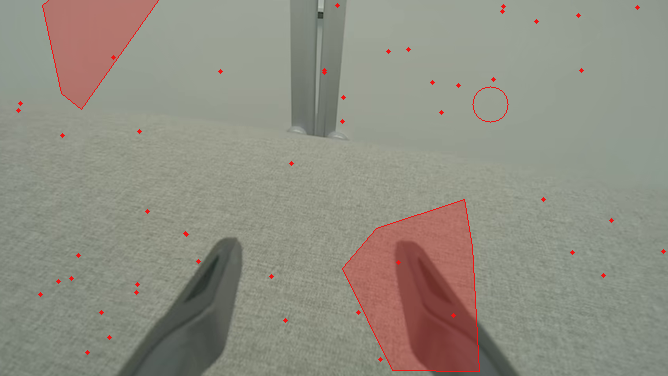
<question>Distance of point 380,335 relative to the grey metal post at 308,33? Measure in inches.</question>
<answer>19.7 inches</answer>
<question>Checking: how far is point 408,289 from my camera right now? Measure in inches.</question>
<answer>3.7 inches</answer>
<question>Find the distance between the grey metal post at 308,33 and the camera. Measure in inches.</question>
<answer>22.3 inches</answer>
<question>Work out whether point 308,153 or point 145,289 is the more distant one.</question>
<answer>point 308,153</answer>
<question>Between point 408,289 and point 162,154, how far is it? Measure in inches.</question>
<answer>9.0 inches</answer>
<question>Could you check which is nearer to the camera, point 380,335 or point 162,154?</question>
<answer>point 380,335</answer>
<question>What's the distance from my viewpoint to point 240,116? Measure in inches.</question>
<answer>25.8 inches</answer>
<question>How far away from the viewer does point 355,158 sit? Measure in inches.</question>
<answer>11.8 inches</answer>
